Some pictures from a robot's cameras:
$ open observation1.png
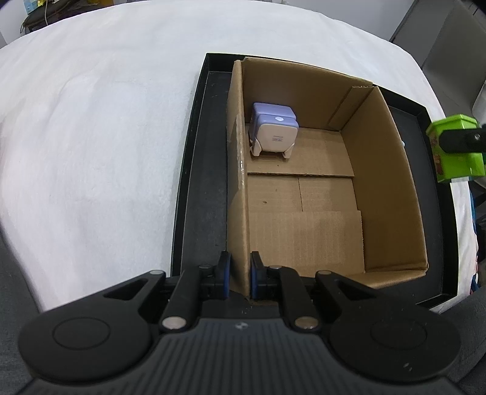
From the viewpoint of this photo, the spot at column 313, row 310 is 2.5 in away.
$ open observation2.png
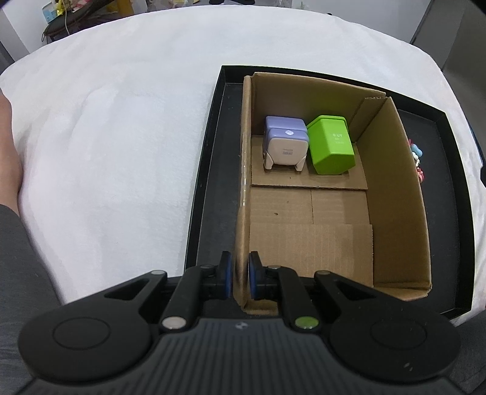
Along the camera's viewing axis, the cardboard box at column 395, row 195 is 7.4 in out.
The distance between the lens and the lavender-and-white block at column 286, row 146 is 8.9 in.
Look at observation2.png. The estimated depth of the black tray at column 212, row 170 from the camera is 10.6 in.
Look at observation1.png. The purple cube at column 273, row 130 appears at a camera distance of 8.6 in.
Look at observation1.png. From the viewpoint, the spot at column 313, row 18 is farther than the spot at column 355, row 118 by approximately 7.5 in.
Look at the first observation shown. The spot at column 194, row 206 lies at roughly 9.3 in from the camera.
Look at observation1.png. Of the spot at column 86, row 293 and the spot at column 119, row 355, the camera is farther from the spot at column 86, row 293.
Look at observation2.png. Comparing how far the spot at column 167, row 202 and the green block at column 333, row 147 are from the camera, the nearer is the green block at column 333, row 147.
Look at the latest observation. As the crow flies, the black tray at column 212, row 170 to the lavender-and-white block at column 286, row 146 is 3.6 in.
